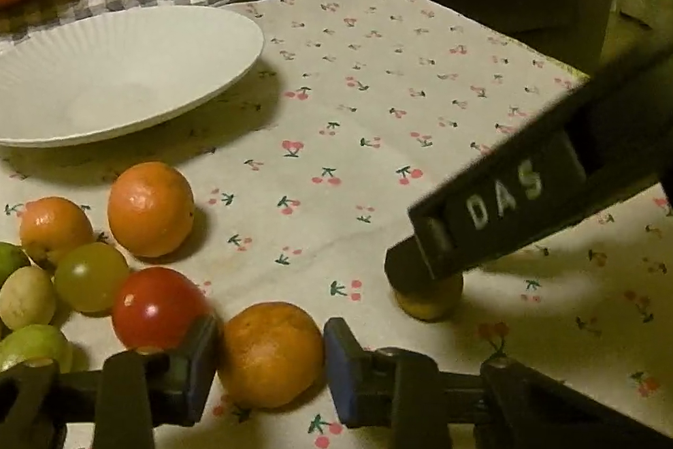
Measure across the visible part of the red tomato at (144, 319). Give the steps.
Real size ≈ 3.2 cm
Opposite edges: (123, 343), (184, 276)
Size in the image = √((184 - 123)² + (343 - 276)²) = 91 px
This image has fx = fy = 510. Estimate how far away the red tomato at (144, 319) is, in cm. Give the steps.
Depth = focal length × real size / size in the image = 510 × 3.2 / 91 = 17.9 cm
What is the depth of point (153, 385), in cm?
10.3
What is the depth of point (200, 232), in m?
0.241
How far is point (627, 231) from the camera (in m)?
0.217
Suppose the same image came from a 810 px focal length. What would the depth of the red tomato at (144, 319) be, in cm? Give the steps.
Depth = focal length × real size / size in the image = 810 × 3.2 / 91 = 28.5 cm
